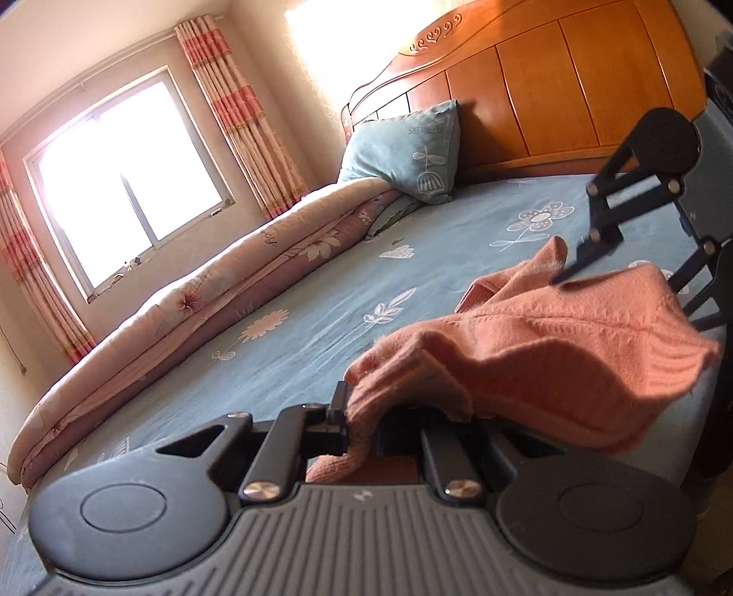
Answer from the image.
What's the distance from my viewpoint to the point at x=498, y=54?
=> 80.8 centimeters
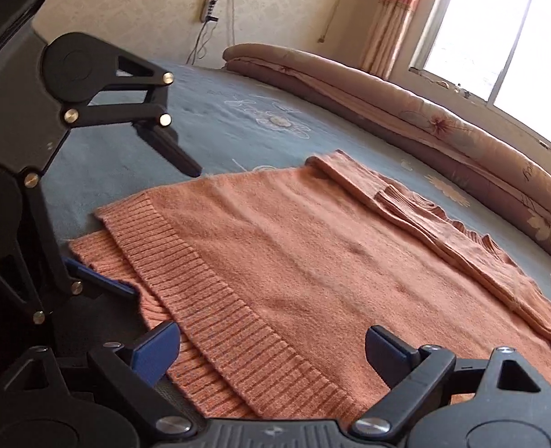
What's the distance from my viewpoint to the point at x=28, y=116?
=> 12.3 centimeters
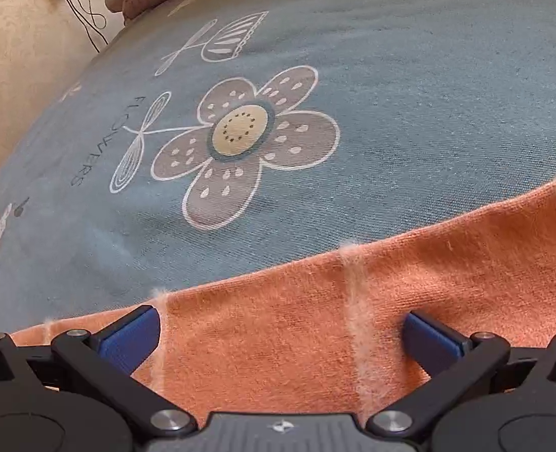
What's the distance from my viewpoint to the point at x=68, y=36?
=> 121.2 centimeters
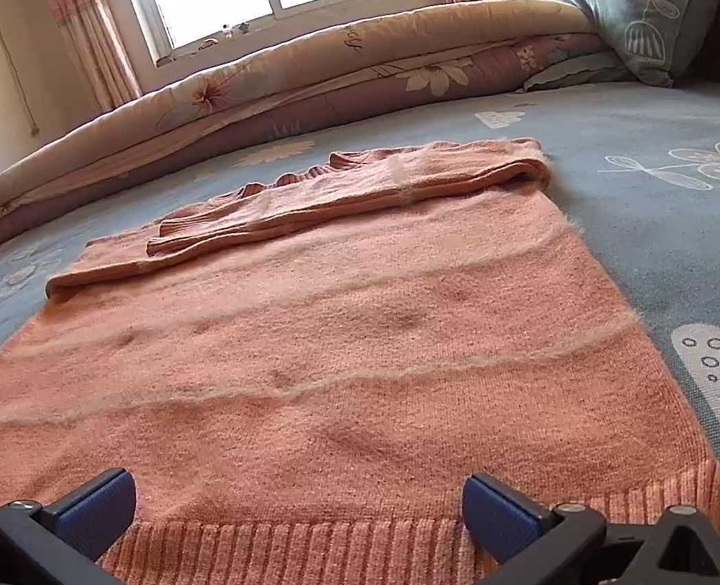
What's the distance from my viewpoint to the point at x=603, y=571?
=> 7.7 centimeters
